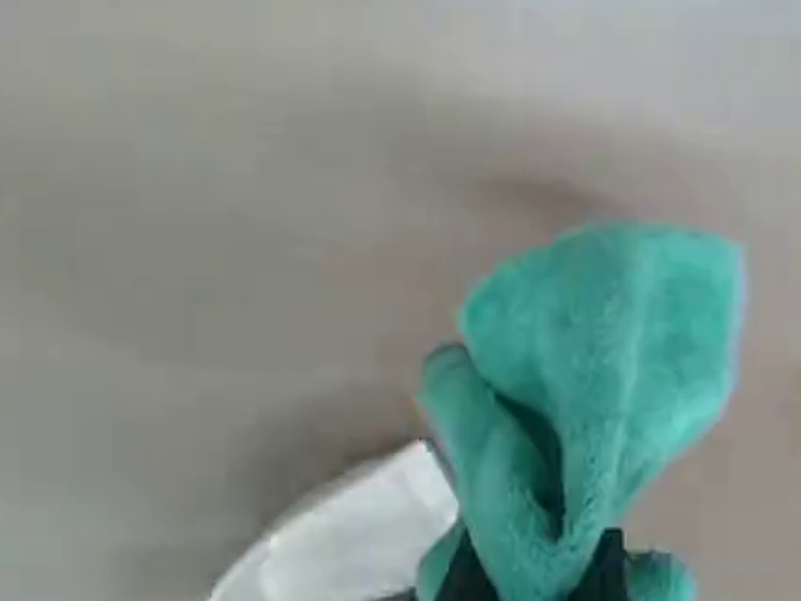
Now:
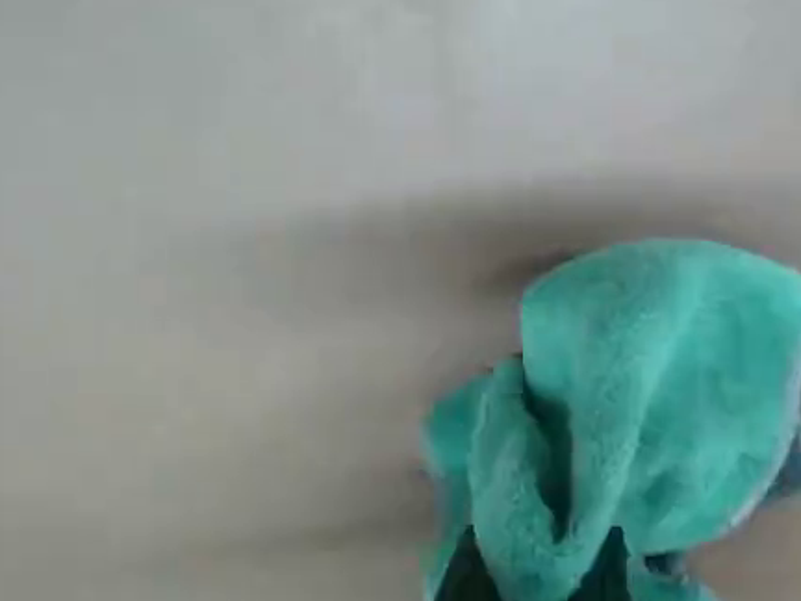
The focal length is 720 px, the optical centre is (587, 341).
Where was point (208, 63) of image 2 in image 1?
[739, 156]
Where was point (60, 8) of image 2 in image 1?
[687, 104]
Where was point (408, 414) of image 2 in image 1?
[733, 356]
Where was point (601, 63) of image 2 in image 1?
out of view
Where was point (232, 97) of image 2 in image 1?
[741, 176]
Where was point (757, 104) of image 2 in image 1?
out of view
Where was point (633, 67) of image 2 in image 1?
out of view
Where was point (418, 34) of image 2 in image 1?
out of view
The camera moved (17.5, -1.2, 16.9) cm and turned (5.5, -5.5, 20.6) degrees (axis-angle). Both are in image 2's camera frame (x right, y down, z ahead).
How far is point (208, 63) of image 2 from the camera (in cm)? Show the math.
In image 1: (739, 156)
Lens distortion: small
Without the rotation = (739, 156) rotated by (-5.5, 5.5, -20.6) degrees = (744, 170)
Shift in x = 744 − 208 = 536 px
Pixels from centre = 744 − 587 = 157 px
Depth = (focal length × move right − pixels from centre × move ahead) / shift = (720 × 17.5 − 157 × 16.9) / 536 = (12600 − 2653.3) / 536 = 9946.7 / 536 = 18.6 cm
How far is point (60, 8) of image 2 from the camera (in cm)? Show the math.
In image 1: (687, 104)
Lens distortion: small
Without the rotation = (687, 104) rotated by (-5.5, 5.5, -20.6) degrees = (676, 143)
Shift in x = 676 − 60 = 616 px
Pixels from centre = 676 − 587 = 89 px
Depth = (focal length × move right − pixels from centre × move ahead) / shift = (720 × 17.5 − 89 × 16.9) / 616 = (12600 − 1504.1) / 616 = 11095.9 / 616 = 18.0 cm
